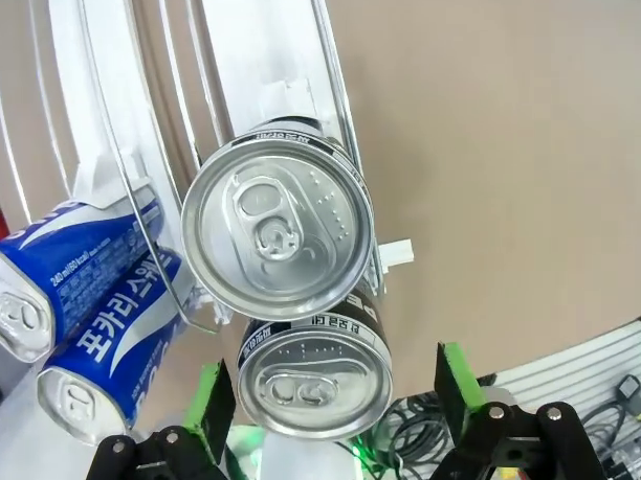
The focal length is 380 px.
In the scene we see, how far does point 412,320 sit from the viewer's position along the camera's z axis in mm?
285

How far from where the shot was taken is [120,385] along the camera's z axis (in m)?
0.14

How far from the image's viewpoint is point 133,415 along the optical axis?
14.7 centimetres

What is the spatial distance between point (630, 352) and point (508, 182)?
1.745 feet

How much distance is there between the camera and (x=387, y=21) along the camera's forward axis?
0.688ft

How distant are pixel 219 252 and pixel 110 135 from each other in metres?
0.18

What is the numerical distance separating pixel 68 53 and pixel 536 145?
0.34 metres

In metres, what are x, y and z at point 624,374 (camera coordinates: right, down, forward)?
(0.563, 0.242, 0.505)

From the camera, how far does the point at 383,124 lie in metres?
0.23

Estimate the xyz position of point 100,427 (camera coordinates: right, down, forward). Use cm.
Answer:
(-10.3, 8.6, 14.0)

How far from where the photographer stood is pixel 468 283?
275mm

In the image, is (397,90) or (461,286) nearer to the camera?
(397,90)

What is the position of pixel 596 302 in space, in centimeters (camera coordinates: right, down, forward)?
(25.9, 5.6, 28.6)

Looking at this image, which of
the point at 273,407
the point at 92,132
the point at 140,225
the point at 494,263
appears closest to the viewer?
the point at 273,407

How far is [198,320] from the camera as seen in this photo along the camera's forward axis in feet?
0.93

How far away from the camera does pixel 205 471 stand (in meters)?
0.09

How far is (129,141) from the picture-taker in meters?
0.23

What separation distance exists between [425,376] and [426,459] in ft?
1.03

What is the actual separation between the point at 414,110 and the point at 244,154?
170 millimetres

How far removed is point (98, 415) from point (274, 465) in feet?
1.24

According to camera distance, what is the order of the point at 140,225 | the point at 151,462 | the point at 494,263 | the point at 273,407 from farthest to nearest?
the point at 494,263, the point at 140,225, the point at 273,407, the point at 151,462

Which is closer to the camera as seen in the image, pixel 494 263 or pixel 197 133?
pixel 197 133
